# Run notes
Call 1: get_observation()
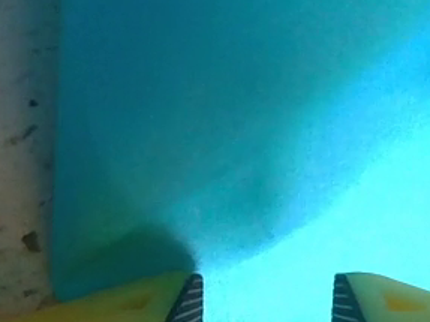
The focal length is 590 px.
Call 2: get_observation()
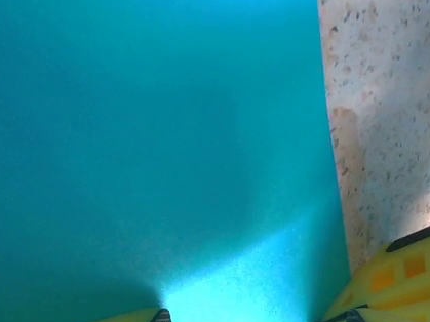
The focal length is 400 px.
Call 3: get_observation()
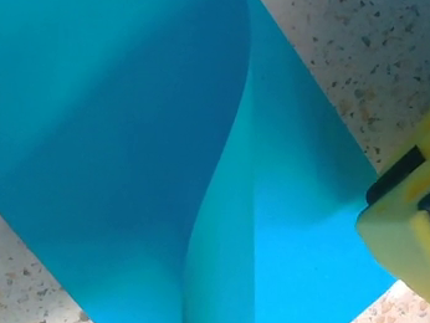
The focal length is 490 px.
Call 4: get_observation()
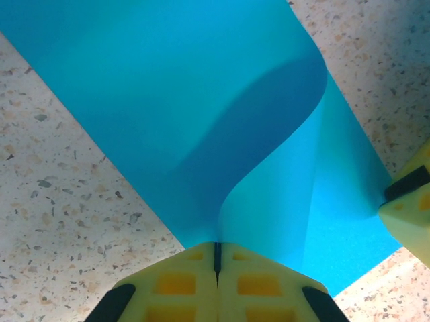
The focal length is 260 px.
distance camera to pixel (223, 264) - 2.9 inches
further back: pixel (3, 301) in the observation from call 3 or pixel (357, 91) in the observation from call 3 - pixel (357, 91) in the observation from call 3
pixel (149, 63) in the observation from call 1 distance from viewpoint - 2.7 inches
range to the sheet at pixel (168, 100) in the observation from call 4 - 4.2 inches
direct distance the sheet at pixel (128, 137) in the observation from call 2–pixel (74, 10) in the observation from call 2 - 0.9 inches
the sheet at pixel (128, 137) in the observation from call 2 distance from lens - 3.0 inches
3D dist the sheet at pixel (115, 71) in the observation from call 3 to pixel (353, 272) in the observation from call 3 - 3.8 inches
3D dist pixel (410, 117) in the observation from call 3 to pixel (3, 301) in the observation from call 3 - 5.3 inches
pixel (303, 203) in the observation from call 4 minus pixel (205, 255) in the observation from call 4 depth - 1.5 inches
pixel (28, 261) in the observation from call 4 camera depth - 4.3 inches
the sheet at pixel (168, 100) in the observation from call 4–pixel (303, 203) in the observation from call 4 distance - 2.9 inches
